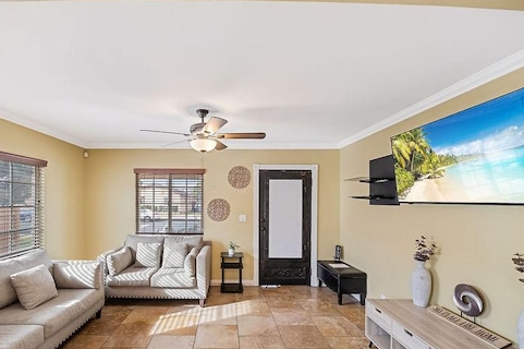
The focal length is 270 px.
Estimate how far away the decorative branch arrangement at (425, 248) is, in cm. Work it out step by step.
Opposite edges: (424, 236), (424, 262)
Actual size ~ 25.5 cm
Size in the image = 262 - 236 = 26 px
Distance from the camera = focal length * actual size / size in the image = 270 * 25.5 / 26 = 264.8 cm
